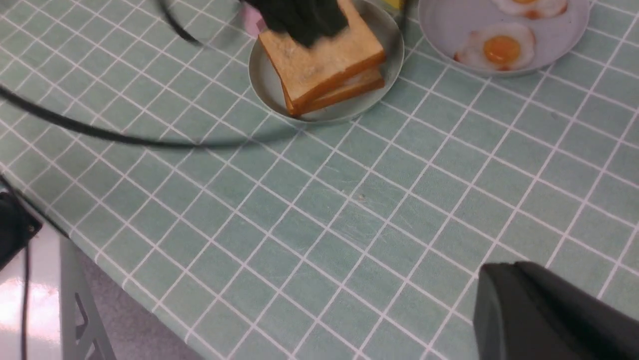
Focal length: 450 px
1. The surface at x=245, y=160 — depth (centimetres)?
It's roughly 52.1 cm from the lens.
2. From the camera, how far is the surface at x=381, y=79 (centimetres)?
Maybe 51.7 cm.
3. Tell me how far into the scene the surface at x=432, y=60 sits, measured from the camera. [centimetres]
Approximately 53.7 cm.
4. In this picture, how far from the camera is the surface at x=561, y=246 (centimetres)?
42.3 cm from the camera.
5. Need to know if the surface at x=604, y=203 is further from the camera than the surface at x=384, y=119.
no
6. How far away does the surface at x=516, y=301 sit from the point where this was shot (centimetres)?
The depth is 9.2 cm.
